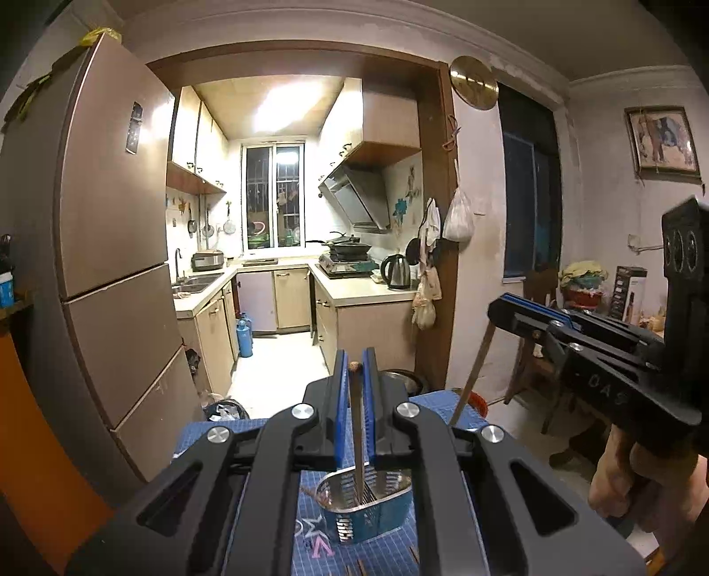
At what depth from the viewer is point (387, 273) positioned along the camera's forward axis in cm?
171.9

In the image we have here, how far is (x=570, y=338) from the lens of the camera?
98 millimetres

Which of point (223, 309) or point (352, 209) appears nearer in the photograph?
point (223, 309)

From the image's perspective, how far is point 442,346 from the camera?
4.839 ft

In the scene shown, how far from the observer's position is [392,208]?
2.003 meters

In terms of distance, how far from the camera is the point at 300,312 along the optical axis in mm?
2936

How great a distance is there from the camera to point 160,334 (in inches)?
30.33

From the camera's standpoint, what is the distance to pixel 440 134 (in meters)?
1.197

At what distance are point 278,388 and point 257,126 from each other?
8.587ft

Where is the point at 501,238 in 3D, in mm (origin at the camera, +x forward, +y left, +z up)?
(1374, -826, 315)

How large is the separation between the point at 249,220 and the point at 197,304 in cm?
199.2

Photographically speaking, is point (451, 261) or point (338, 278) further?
point (338, 278)

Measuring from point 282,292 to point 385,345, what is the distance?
155.7 cm

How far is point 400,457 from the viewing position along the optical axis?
6.6 centimetres

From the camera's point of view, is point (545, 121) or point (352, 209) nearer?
point (545, 121)

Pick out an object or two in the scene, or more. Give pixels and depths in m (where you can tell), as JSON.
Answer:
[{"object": "wooden chopstick", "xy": [357, 426]}, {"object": "blue star tablecloth", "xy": [390, 554]}, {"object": "blue utensil basket", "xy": [368, 510], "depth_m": 0.278}]

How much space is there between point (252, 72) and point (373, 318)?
5.155ft

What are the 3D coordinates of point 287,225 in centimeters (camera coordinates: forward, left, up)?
(327.2, 86.6, 85.5)
